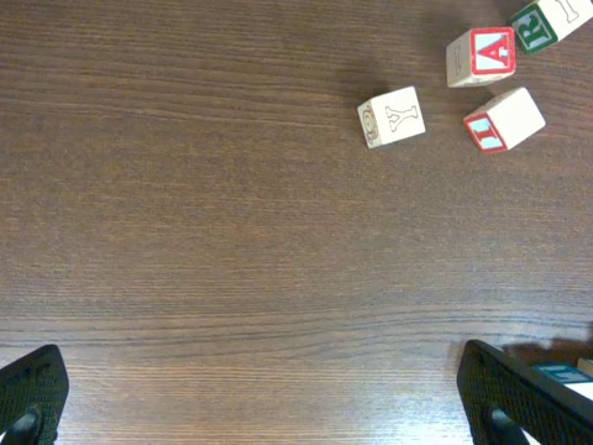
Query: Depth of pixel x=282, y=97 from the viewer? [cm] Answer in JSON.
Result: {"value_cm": 28.2}
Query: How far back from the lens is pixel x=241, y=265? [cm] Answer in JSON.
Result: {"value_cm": 28.6}
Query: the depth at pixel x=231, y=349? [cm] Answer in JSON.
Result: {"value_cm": 28.9}
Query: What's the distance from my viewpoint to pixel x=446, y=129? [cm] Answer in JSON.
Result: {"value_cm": 30.1}
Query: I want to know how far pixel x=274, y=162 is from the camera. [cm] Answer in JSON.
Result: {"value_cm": 28.4}
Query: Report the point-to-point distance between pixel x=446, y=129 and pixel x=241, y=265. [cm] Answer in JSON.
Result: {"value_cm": 17.9}
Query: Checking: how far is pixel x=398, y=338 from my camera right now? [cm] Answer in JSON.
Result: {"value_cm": 30.7}
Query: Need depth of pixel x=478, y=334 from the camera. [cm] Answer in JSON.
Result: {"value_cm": 31.6}
